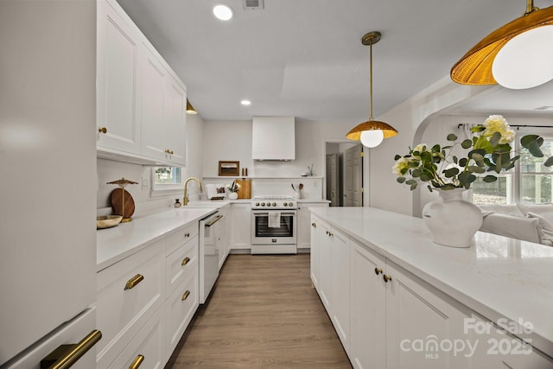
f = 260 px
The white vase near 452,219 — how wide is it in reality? 0.26 m.
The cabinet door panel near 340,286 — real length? 0.70 m.
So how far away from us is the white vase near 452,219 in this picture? 1.01 m.
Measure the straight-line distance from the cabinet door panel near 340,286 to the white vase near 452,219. 0.73 m.
